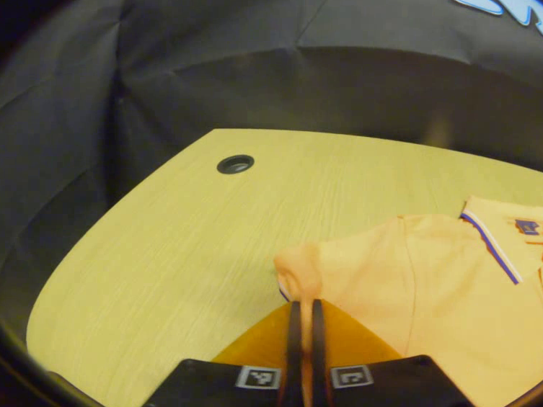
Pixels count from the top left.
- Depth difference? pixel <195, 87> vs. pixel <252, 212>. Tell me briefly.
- 10.2 inches farther.
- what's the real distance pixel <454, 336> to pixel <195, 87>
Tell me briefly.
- Close to 26.6 inches.
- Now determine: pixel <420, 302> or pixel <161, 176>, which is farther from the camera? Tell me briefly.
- Farther: pixel <161, 176>
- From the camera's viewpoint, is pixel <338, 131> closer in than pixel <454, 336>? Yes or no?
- No
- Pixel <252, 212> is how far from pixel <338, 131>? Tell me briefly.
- I get 11.8 inches.
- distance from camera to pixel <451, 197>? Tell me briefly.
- 8.5 inches or so.
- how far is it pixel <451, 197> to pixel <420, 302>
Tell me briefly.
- Estimated: 6.7 inches.
